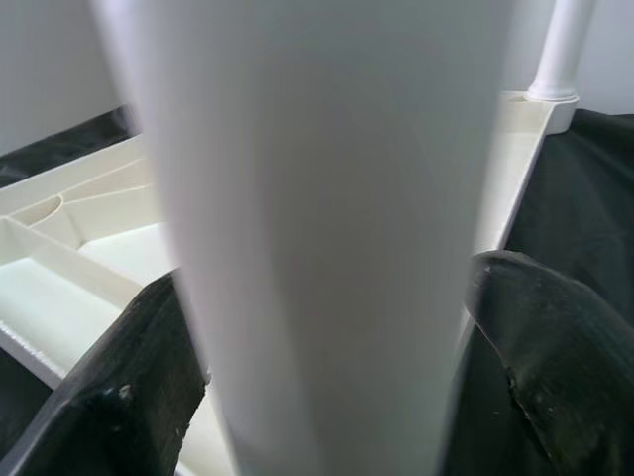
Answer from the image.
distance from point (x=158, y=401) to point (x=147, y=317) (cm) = 1.4
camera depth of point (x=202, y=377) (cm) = 7.5
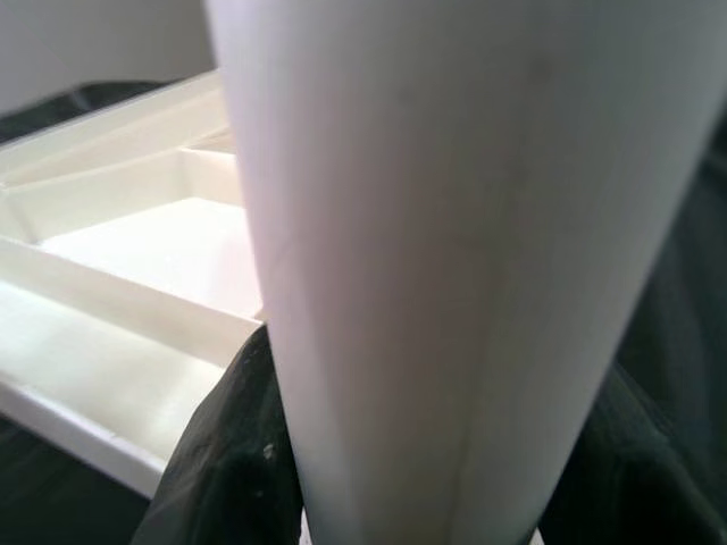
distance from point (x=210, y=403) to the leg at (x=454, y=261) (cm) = 3.9
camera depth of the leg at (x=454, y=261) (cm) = 4.9
